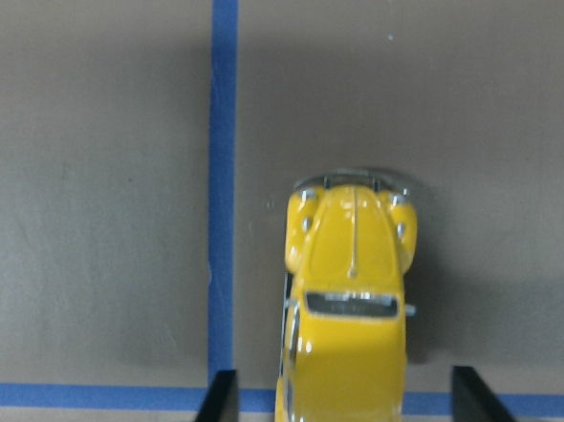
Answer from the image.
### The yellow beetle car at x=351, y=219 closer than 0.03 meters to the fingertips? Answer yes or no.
No

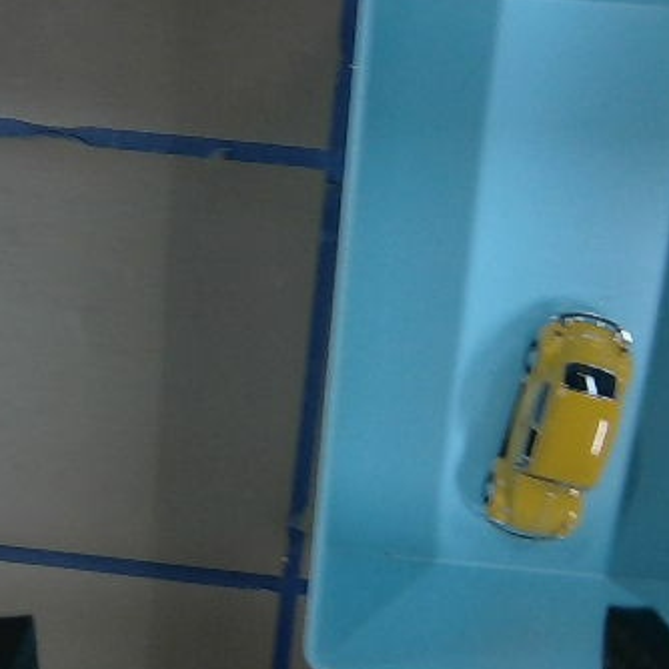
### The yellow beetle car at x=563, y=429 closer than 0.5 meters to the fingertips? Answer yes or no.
Yes

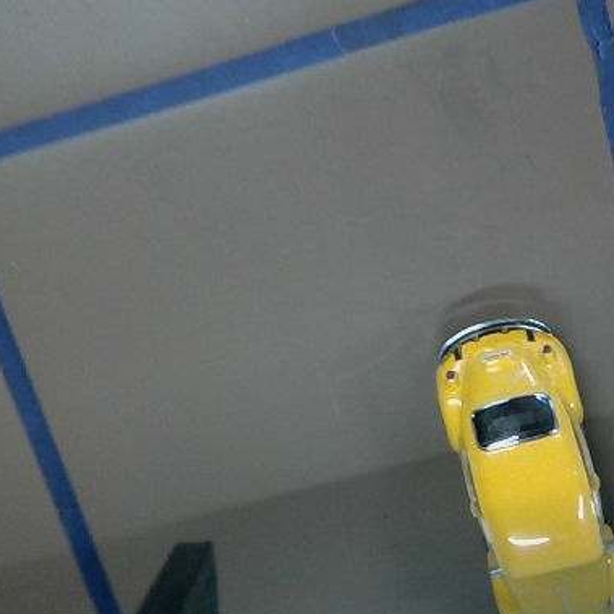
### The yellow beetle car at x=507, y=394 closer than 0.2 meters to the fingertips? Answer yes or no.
Yes

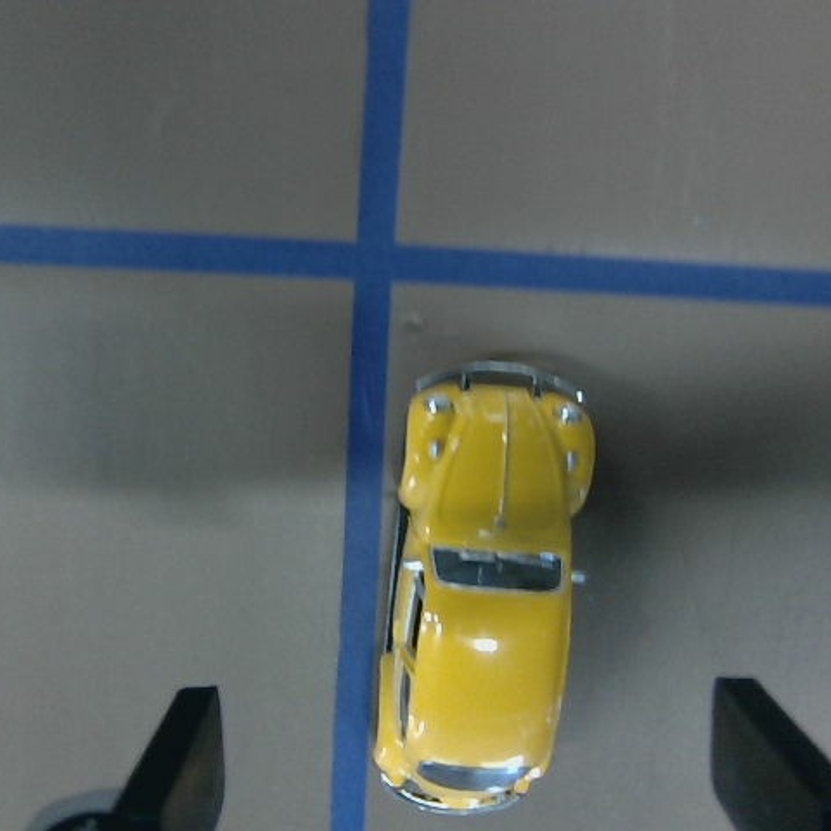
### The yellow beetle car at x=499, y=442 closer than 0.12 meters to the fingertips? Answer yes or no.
Yes

